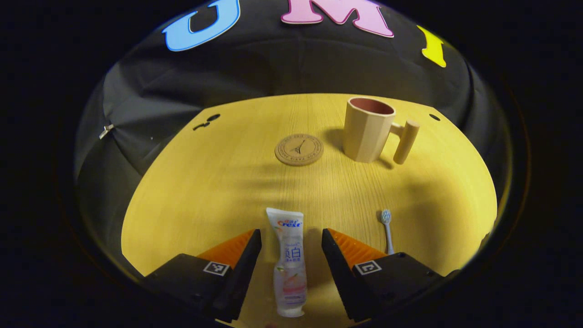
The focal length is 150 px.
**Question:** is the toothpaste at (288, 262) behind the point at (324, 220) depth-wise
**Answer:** no

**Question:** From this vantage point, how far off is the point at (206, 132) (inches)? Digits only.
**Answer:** 14.6

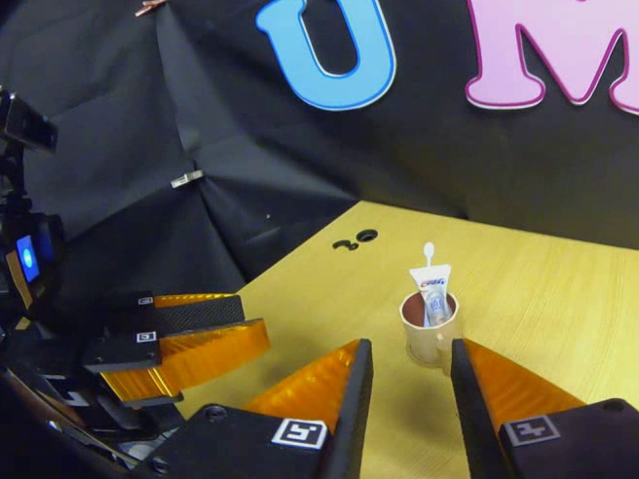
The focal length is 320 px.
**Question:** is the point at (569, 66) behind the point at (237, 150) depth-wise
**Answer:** no

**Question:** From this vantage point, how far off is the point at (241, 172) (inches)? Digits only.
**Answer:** 34.1

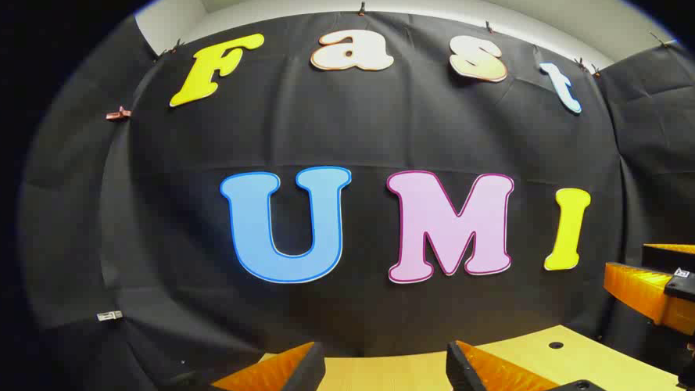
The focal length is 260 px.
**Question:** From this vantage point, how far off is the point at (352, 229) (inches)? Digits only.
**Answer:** 23.8

